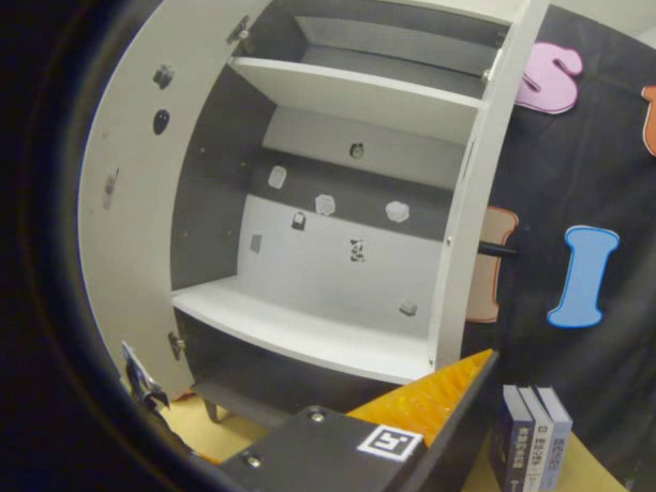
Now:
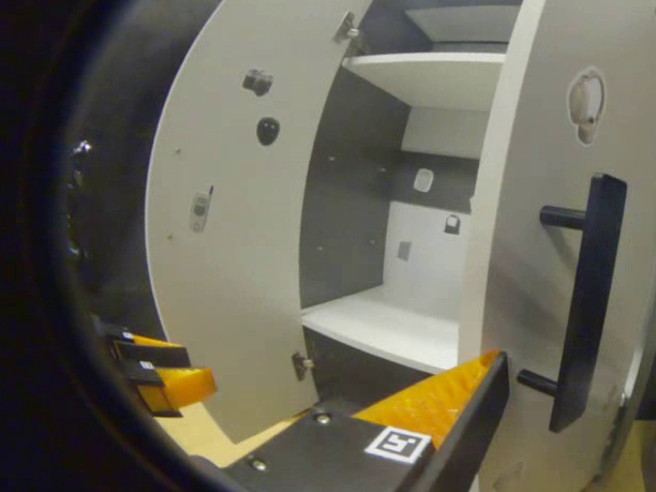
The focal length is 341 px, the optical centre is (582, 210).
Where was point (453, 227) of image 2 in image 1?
[300, 224]
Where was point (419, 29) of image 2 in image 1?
[303, 35]
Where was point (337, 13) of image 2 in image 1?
[236, 14]
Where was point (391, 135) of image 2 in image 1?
[255, 132]
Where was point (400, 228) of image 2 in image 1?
[253, 221]
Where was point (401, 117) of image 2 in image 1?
[266, 115]
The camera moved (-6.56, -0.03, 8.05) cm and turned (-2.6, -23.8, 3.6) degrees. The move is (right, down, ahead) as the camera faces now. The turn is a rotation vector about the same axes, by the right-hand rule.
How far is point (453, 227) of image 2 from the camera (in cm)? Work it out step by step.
Same point in image 1: (300, 224)
Lens distortion: too large to triangulate
Depth ≈ 64.8 cm
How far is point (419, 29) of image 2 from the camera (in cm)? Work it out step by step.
Same point in image 1: (303, 35)
Lens distortion: too large to triangulate
Depth ≈ 56.2 cm
